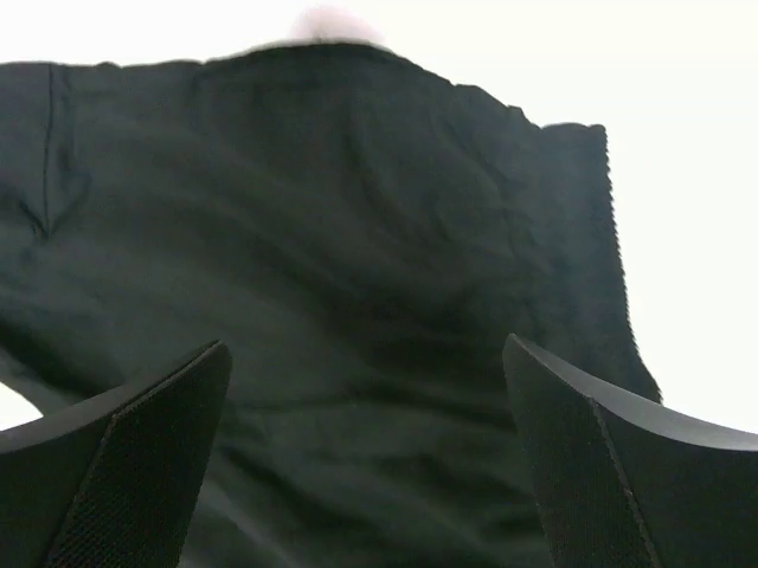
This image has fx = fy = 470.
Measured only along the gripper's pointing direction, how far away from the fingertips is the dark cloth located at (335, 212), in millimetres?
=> 102 mm.
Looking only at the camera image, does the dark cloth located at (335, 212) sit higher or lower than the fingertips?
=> Higher.
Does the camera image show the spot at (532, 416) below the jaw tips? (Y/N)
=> Y.
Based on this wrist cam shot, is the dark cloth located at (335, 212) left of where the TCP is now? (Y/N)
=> Y.
